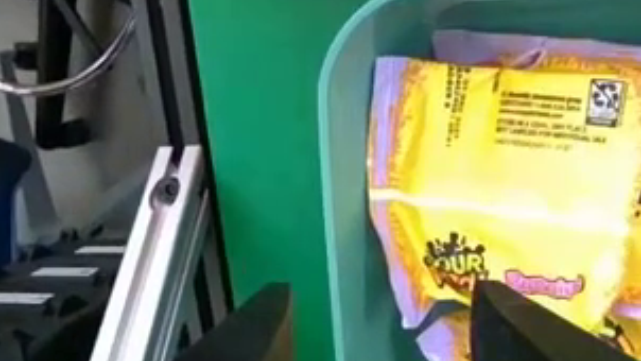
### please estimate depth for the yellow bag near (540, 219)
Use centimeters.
Maybe 19.0 centimeters.

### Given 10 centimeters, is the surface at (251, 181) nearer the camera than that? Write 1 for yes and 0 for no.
0

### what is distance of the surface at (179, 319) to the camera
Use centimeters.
Around 23.8 centimeters.

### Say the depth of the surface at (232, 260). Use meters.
About 0.267 meters.

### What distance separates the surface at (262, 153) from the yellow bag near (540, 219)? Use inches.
Roughly 4.1 inches in a straight line.

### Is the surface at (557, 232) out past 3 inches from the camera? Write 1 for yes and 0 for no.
1

